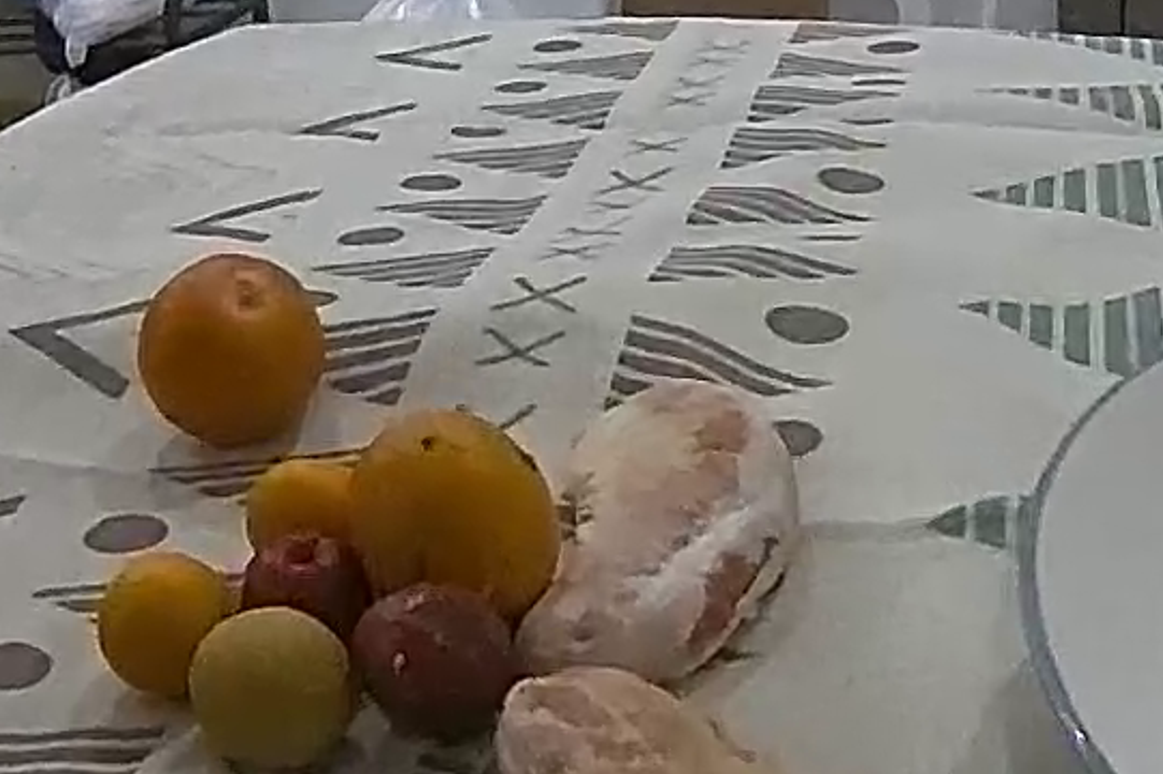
- To tow the yellow-green fruit @ <274, 671> further from the centre of the photo, which side of it should the rope be tied to, left or right?
Options: right | left
- left
- If the image is read out row by row starting from the top, is the yellow-green fruit @ <274, 671> reached after the orange @ <226, 340>?
Options: no | yes
- yes
